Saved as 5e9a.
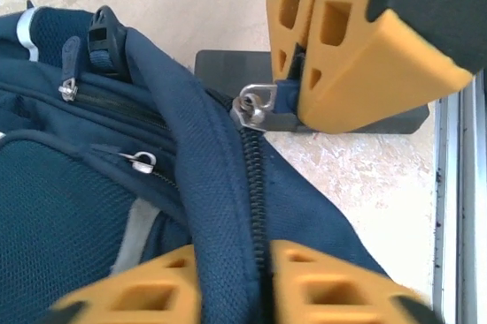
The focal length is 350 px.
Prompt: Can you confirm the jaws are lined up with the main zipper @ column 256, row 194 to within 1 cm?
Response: no

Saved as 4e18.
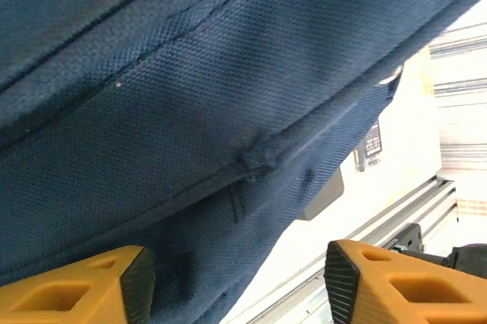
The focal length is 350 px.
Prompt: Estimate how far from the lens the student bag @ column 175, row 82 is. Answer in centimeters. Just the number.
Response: 7.6

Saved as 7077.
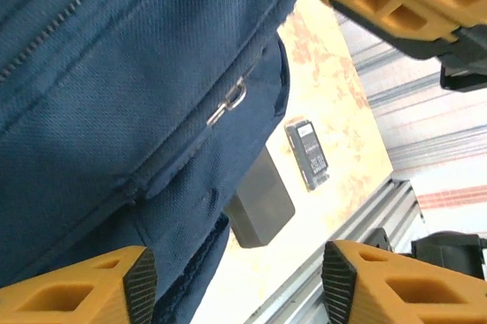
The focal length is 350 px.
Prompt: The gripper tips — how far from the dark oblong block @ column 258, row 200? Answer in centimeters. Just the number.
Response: 23.4

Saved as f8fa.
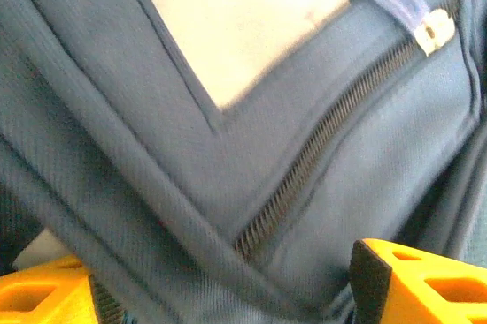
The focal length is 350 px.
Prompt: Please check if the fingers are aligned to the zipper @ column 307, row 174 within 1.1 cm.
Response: no

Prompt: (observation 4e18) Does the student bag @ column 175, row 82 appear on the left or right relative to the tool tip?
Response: left

